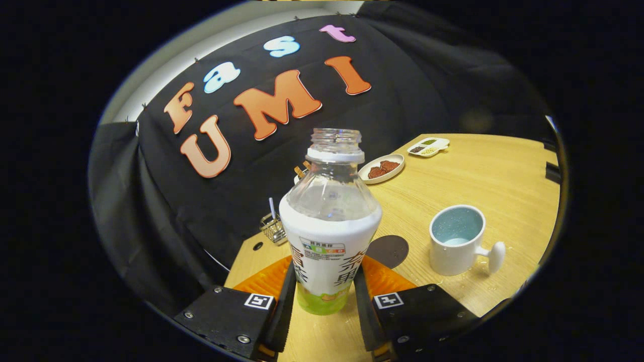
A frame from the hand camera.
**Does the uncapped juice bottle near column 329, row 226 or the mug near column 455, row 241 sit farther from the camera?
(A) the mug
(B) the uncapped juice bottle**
A

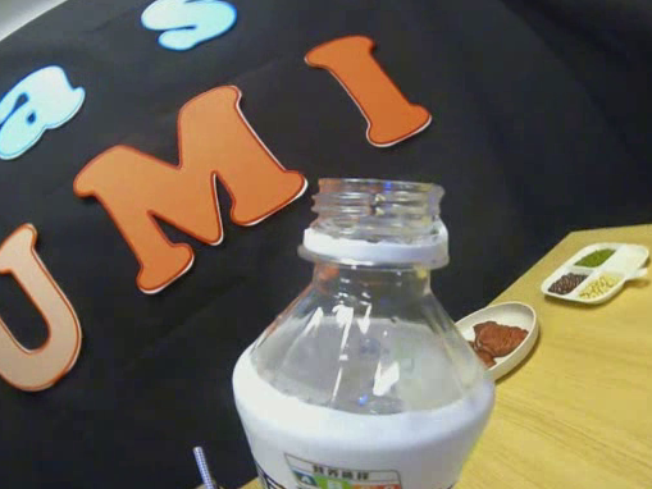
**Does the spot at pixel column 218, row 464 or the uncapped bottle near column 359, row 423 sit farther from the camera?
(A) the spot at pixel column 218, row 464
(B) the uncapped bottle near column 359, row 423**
A

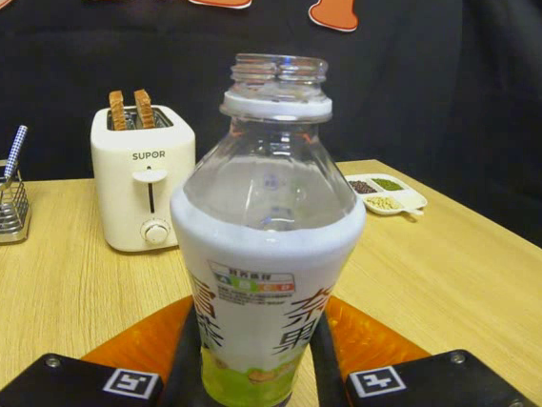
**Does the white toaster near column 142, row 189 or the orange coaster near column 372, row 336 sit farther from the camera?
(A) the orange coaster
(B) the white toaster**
B

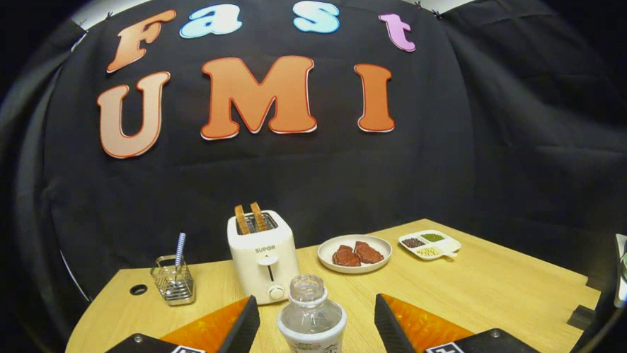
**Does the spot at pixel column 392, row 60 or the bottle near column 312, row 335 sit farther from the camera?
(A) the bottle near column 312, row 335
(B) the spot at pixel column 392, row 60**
B

